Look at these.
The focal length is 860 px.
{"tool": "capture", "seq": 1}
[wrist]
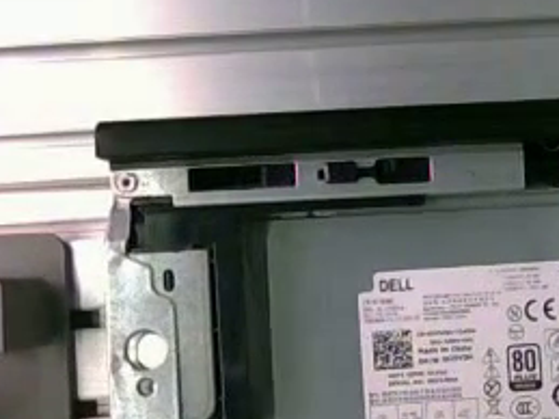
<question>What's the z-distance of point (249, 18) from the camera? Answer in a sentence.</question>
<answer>As far as I can tell, point (249, 18) is 39.7 centimetres from the camera.</answer>
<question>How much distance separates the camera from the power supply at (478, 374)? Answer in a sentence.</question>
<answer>The power supply at (478, 374) is at a depth of 21.6 centimetres.</answer>
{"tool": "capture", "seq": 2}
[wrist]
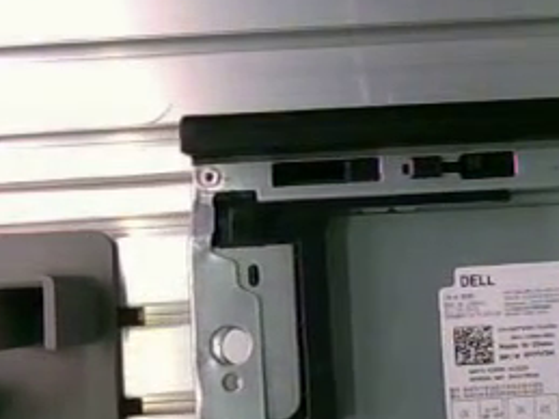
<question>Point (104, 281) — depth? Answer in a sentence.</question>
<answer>The z-distance from the camera to point (104, 281) is 39.0 centimetres.</answer>
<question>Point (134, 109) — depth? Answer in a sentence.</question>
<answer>Measured from the camera, point (134, 109) is 40.0 centimetres away.</answer>
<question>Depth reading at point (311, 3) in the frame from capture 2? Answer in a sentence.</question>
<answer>Seen from the camera, point (311, 3) in the frame from capture 2 lies at a depth of 39.2 centimetres.</answer>
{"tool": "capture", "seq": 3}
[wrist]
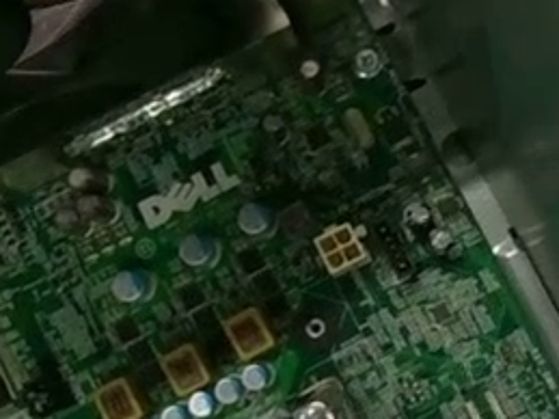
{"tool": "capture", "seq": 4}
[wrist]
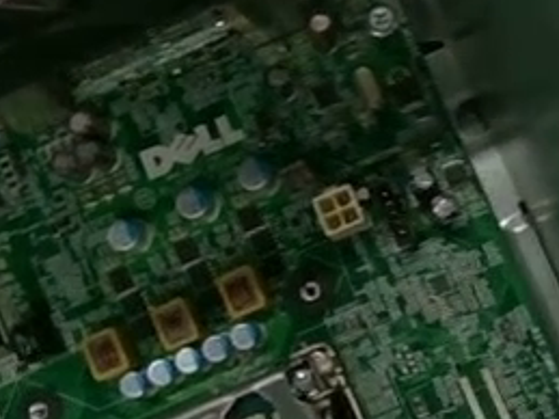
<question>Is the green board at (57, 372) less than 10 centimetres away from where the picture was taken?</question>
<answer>No.</answer>
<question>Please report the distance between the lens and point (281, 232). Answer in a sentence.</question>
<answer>Point (281, 232) lies at roughly 21.8 centimetres from the camera.</answer>
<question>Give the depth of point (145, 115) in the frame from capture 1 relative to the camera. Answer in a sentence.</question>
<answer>The camera's distance to point (145, 115) in the frame from capture 1 comes out to 40.0 centimetres.</answer>
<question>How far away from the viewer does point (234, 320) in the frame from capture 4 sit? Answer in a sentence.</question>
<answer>Seen from the camera, point (234, 320) in the frame from capture 4 lies at a depth of 21.6 centimetres.</answer>
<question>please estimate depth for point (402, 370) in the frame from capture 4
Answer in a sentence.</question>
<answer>From where the picture was taken, point (402, 370) in the frame from capture 4 is about 20.8 centimetres away.</answer>
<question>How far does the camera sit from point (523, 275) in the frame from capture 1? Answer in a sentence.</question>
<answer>The z-distance from the camera to point (523, 275) in the frame from capture 1 is 21.6 centimetres.</answer>
